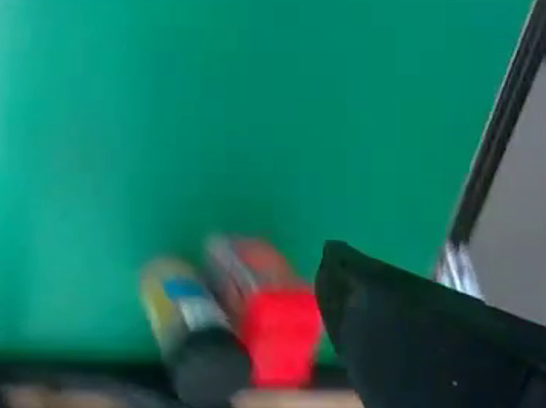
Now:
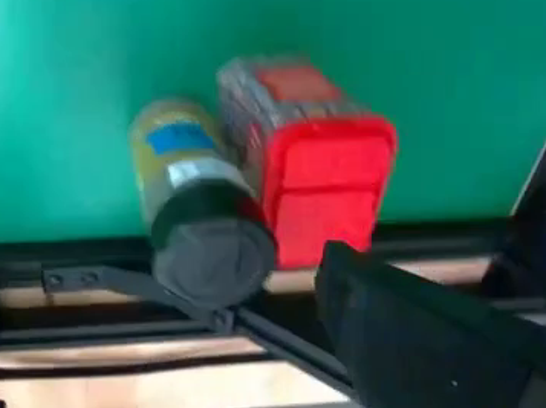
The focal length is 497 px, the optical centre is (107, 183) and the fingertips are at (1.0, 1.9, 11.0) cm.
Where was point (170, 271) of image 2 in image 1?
[183, 382]
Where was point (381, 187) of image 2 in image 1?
[318, 335]
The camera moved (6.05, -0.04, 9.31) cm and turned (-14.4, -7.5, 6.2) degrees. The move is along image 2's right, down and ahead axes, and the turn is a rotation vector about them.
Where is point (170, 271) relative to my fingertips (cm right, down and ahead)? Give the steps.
In image 1: (183, 382)
Lens distortion: small
Without the rotation = (183, 382) rotated by (14.4, 7.5, -6.2) degrees = (258, 239)
Disparity in x = 258 - 170 = 88 px
Pixels from centre = 258 - 107 = 151 px
Depth = (focal length · move right - pixels from centre · move ahead) / disparity = (497 · 6.05 - 151 · 9.31) / 88 = (3006.85 - 1405.81) / 88 = 1601.04 / 88 = 18.2 cm
Right of the camera = (x - centre x) · depth / focal length = (170 - 107) · 18.2 / 497 = 2.3 cm
Down from the camera = (y - centre y) · depth / focal length = (271 - 183) · 18.2 / 497 = 3.2 cm
From the fingertips = (right, down, depth) - fingertips = (2.3, 3.2, 18.2) - (1.0, 1.9, 11.0) = (1.3, 1.3, 7.2) cm
Is that point where the fingertips would close? no
